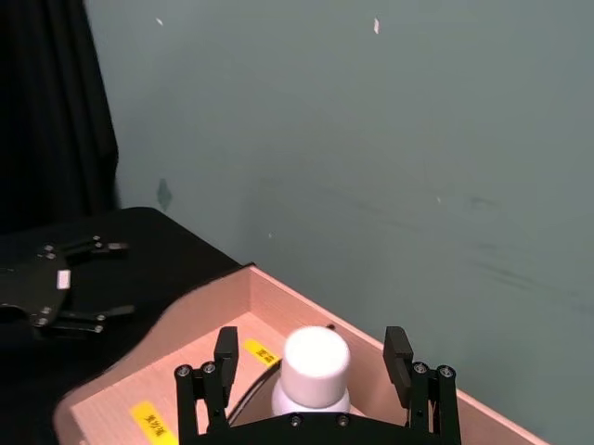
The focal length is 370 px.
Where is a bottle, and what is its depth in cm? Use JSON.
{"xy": [316, 357], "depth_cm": 18.4}
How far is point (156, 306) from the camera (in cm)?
51.1
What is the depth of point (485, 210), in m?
0.33
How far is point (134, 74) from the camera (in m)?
0.74
